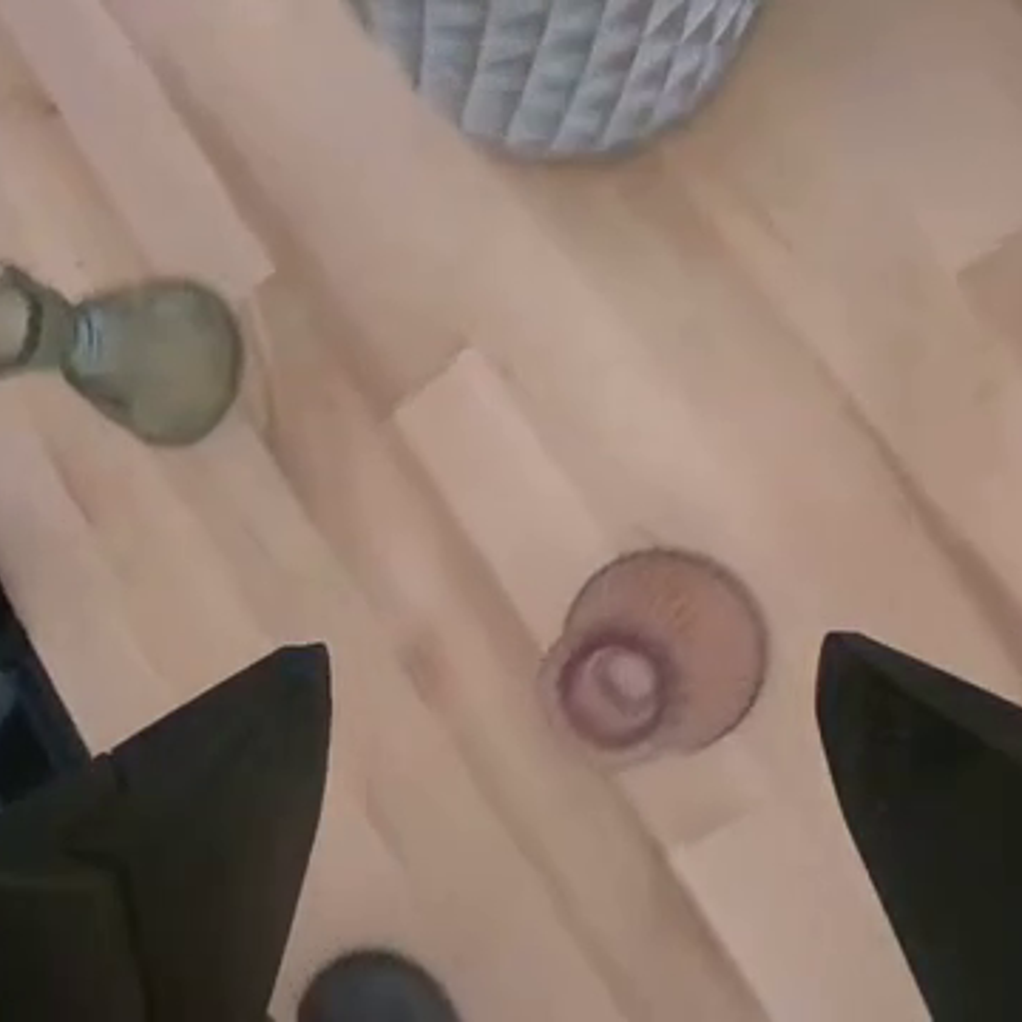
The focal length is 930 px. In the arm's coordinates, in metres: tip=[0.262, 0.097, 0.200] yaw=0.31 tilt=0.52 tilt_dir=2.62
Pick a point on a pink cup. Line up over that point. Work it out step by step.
Pink cup: at (651, 654)
Going straight down, the gripper lands at: (760, 586)
Offset right in the picture ~ -0.020 m
Offset up in the picture ~ -0.013 m
Picture right, in the arm's axes = (cos(yaw), sin(yaw)) = (cos(0.31), sin(0.31)) = (0.952, 0.305)
Picture up, in the arm's axes = (-sin(yaw), cos(yaw)) = (-0.305, 0.952)
Move = offset right * picture right + offset up * picture up = -0.020 * (0.952, 0.305) + (-0.013) * (-0.305, 0.952) = (-0.015, -0.018) m
Target = tip + move = (0.262, 0.097) + (-0.015, -0.018) = (0.247, 0.079) m
Distance to move = sqrt((-0.015)**2 + (-0.018)**2) = 0.023 m
Lined up to begin with (within 0.02 m)? 0.023 >= 0.02, so no
